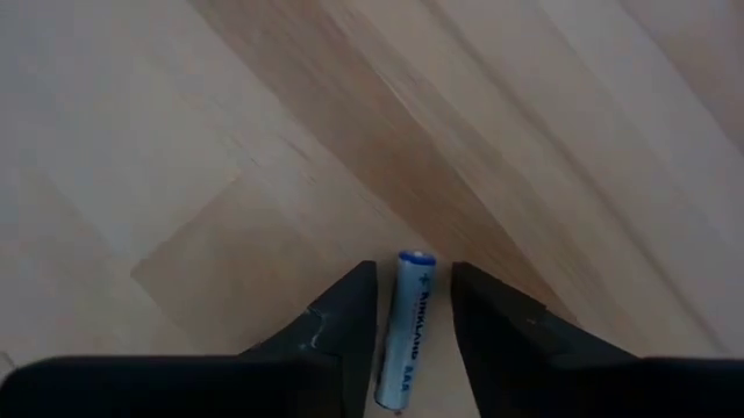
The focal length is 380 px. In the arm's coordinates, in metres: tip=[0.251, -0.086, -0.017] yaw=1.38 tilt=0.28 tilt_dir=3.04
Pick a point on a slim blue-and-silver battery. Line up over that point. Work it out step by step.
Slim blue-and-silver battery: at (416, 262)
Spot straight below the gripper: (412, 276)
Error right in the image ≈ 0.001 m
Error up in the image ≈ 0.005 m
Image right, in the arm's axes = (cos(yaw), sin(yaw)) = (cos(1.38), sin(1.38)) = (0.190, 0.982)
Image up, in the arm's axes = (-sin(yaw), cos(yaw)) = (-0.982, 0.190)
Move = error right · image right + error up · image up = 0.001 · (0.190, 0.982) + 0.005 · (-0.982, 0.190) = (-0.005, 0.002) m
Goal = tip + move = (0.251, -0.086) + (-0.005, 0.002) = (0.246, -0.084) m
Distance to move = √((-0.005)² + 0.002²) = 0.005 m
Lined up before moving (within 0.02 m)? 0.005 < 0.02, so yes
